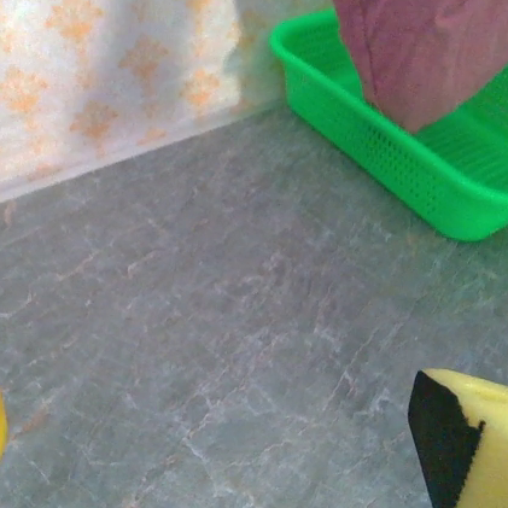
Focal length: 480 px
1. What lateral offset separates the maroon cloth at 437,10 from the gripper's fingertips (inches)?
For the maroon cloth at 437,10: 7.3 inches right.
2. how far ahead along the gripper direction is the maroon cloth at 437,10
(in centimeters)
That'd be 34.9 centimeters.
